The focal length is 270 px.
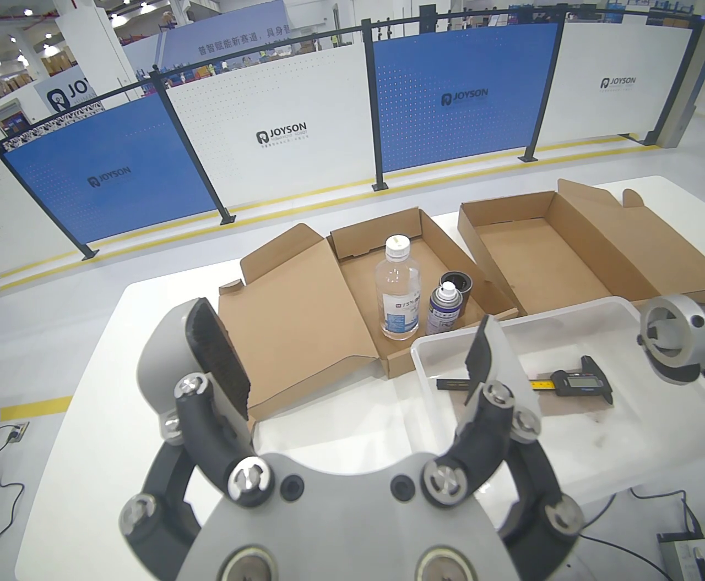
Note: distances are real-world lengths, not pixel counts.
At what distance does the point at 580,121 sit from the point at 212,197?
11.318 ft

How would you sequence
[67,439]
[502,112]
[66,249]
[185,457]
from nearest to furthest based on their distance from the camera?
[185,457] → [67,439] → [502,112] → [66,249]

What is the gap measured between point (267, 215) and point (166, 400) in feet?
8.21

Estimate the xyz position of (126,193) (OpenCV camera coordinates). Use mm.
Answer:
(-1930, -948, 2191)

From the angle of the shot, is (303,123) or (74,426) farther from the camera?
(303,123)

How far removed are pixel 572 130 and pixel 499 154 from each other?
2.240 ft

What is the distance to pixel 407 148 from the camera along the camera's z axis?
7.511 feet

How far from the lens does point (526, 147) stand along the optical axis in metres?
2.39

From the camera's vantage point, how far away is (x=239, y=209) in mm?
2494

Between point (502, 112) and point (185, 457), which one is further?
point (502, 112)

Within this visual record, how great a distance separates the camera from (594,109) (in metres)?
2.16

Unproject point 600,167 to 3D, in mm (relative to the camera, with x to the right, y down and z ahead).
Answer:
(2231, -1195, 2151)

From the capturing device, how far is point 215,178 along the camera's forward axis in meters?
2.24

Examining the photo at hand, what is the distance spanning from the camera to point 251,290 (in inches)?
22.12

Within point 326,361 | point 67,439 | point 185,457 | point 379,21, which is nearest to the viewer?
point 185,457

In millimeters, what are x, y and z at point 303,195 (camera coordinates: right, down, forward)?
(-417, -1017, 2480)

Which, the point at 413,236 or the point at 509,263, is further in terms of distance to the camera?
the point at 413,236

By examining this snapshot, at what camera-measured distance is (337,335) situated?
407 millimetres

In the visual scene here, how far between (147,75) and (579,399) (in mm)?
2811

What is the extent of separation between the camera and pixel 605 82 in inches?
78.29

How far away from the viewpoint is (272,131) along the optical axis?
6.718 feet

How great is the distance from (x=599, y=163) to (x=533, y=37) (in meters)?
1.23

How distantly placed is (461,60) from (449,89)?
201 mm
